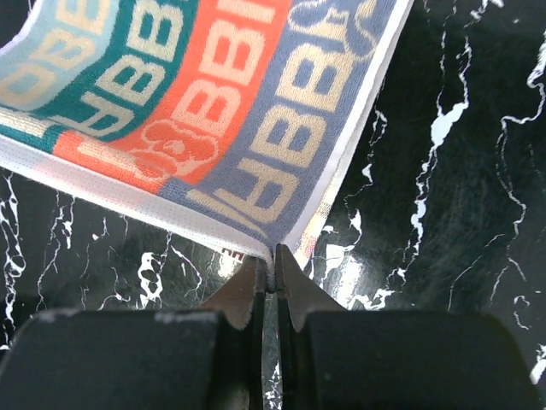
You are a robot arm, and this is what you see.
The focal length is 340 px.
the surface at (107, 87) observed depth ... 231 mm.
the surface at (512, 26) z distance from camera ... 182 mm.
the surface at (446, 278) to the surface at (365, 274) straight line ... 52 mm.
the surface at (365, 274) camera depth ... 231 mm.
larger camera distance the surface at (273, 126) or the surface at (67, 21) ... The surface at (67, 21).
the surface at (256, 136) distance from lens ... 211 mm.
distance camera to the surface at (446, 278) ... 215 mm.
